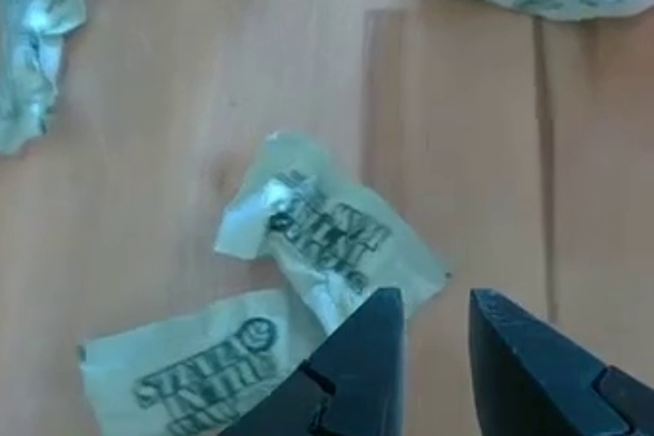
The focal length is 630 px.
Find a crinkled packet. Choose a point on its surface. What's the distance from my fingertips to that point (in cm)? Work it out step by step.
Where the fingertips would meet: pixel (450, 322), depth ≈ 10.9 cm
Crinkled packet: pixel (305, 218), depth ≈ 14.4 cm
Forward = object depth - fingertip depth = 14.4 - 10.9 = 3.5 cm
Right of the fingertips ≈ -3.0 cm
Down from the fingertips ≈ -1.8 cm
Distance = √(forward² + right² + down²) = √(3.5² + (-3.0)² + (-1.8)²) = 4.9 cm
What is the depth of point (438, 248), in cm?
14.8
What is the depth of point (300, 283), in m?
0.142
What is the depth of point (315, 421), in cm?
6.2
